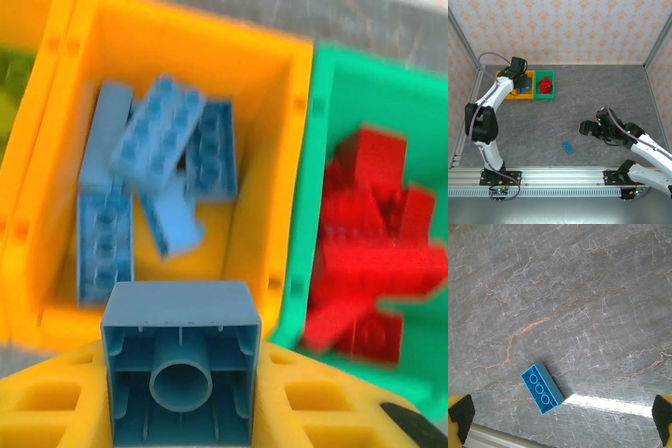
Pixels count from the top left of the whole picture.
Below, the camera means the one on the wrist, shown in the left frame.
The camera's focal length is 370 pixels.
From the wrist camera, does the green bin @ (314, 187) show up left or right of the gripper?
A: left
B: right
B
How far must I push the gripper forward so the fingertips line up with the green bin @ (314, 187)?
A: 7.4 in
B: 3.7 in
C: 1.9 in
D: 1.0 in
B
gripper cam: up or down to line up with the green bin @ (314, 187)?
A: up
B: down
A
